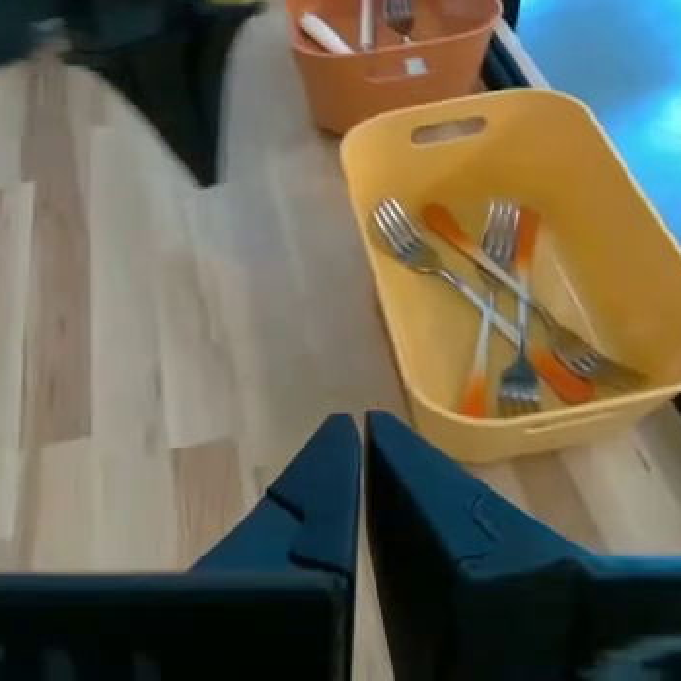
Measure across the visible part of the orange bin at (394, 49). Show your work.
Actual span ≈ 12.9 cm
Opposite edges: (294, 58), (483, 58)
Span in pixels = 483 − 294 = 189 px
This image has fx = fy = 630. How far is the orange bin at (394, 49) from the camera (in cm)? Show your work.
Distance from the camera = focal length × actual span / span in pixels = 630 × 12.9 / 189 = 43.0 cm
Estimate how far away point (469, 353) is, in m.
0.368
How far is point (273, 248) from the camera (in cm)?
42.8
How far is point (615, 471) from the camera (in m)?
0.324
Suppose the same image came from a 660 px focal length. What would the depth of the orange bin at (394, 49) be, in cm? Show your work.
Distance from the camera = focal length × actual span / span in pixels = 660 × 12.9 / 189 = 45.0 cm
